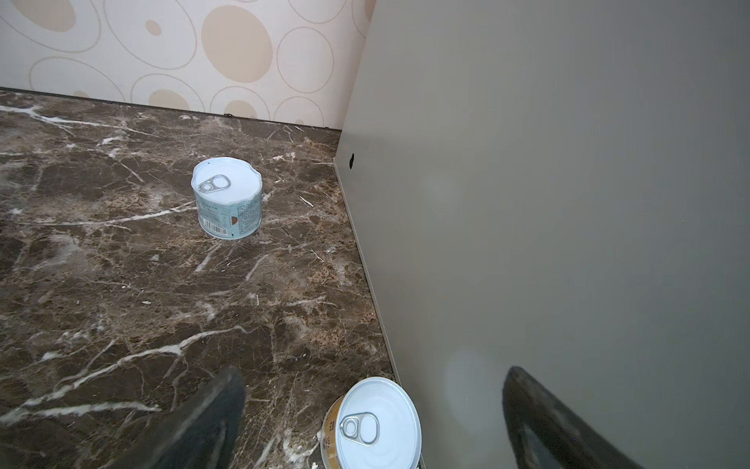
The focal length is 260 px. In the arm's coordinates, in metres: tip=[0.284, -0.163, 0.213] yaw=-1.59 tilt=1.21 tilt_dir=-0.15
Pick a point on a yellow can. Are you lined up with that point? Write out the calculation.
Yellow can: at (371, 426)
Spot straight below the gripper: (292, 445)
Error right in the image ≈ 0.055 m
Error up in the image ≈ 0.009 m
Image right, in the arm's axes = (cos(yaw), sin(yaw)) = (cos(-1.59), sin(-1.59)) = (-0.019, -1.000)
Image up, in the arm's axes = (-sin(yaw), cos(yaw)) = (1.000, -0.019)
Move = error right × image right + error up × image up = 0.055 × (-0.019, -1.000) + 0.009 × (1.000, -0.019) = (0.008, -0.055) m
Goal = tip + move = (0.284, -0.163) + (0.008, -0.055) = (0.292, -0.218) m
Length of the move = √(0.008² + (-0.055)²) = 0.056 m
Lined up (within 0.02 m)? 0.056 ≥ 0.02, so no
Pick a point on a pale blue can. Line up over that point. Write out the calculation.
Pale blue can: at (227, 199)
Spot straight below the gripper: (292, 445)
Error right in the image ≈ -0.119 m
Error up in the image ≈ 0.201 m
Image right, in the arm's axes = (cos(yaw), sin(yaw)) = (cos(-1.59), sin(-1.59)) = (-0.019, -1.000)
Image up, in the arm's axes = (-sin(yaw), cos(yaw)) = (1.000, -0.019)
Move = error right × image right + error up × image up = -0.119 × (-0.019, -1.000) + 0.201 × (1.000, -0.019) = (0.203, 0.115) m
Goal = tip + move = (0.284, -0.163) + (0.203, 0.115) = (0.487, -0.048) m
Length of the move = √(0.203² + 0.115²) = 0.233 m
Already lined up (within 0.02 m)? 0.233 ≥ 0.02, so no
